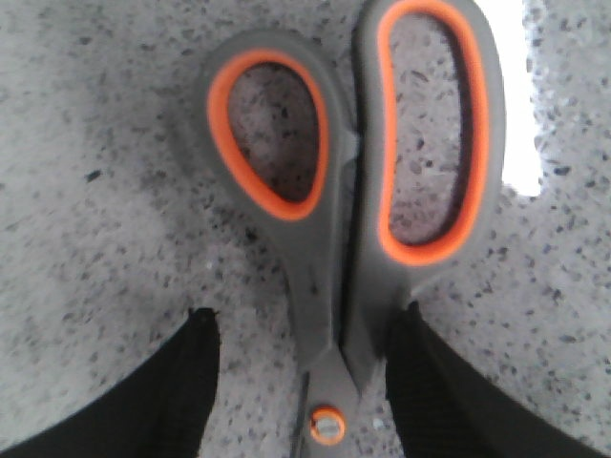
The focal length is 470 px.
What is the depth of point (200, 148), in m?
0.13
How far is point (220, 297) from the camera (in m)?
0.14
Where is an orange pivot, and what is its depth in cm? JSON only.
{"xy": [326, 424], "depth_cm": 13.6}
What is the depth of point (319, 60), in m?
0.12
